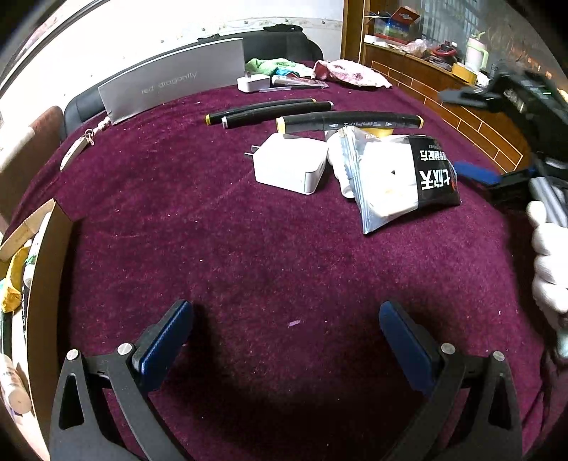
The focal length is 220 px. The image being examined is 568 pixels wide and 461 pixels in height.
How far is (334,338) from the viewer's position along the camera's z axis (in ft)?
0.335

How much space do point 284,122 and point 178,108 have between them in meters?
0.256

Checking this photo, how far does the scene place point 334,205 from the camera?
154 mm

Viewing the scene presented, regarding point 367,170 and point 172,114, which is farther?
point 172,114

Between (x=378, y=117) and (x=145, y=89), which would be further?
(x=145, y=89)

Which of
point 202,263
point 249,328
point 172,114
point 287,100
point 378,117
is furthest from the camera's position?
point 172,114

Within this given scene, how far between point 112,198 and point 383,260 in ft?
0.804

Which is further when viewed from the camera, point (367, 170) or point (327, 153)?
point (327, 153)

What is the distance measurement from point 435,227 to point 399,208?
44 mm

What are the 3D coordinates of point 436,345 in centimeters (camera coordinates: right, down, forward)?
(5.9, 4.1, 6.2)

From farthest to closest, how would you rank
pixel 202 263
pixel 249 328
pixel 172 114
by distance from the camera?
pixel 172 114, pixel 202 263, pixel 249 328

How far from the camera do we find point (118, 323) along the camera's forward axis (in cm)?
10.1

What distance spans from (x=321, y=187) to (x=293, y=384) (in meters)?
0.136

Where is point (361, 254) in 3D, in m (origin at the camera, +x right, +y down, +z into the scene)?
(0.048, 0.009, 0.130)

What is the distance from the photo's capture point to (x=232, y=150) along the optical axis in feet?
0.645

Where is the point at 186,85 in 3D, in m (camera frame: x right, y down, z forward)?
(-0.180, -0.282, 0.294)

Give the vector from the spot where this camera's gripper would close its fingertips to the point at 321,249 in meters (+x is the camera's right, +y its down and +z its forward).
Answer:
(0.023, -0.029, 0.002)

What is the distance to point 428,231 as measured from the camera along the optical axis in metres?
0.140

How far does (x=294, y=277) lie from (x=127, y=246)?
12.7cm

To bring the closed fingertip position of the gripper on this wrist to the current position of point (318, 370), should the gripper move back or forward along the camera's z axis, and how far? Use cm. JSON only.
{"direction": "back", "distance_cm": 3.7}

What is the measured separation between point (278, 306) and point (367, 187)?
0.303 feet

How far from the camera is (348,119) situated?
0.155 meters

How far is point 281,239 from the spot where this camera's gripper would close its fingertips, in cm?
3.5

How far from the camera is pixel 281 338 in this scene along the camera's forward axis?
0.103 m

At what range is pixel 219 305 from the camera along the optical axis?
0.369 ft

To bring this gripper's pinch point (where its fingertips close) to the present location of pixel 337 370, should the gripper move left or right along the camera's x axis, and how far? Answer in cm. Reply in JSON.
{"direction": "right", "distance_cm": 2.7}

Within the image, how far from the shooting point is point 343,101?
0.917 ft
